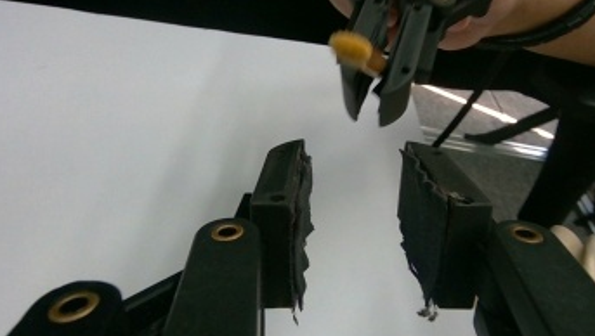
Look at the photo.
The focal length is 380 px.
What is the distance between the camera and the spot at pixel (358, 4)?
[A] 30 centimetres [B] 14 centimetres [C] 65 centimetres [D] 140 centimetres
B
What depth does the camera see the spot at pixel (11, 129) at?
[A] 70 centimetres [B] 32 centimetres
B
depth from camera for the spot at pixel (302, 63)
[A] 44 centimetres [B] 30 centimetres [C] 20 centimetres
A
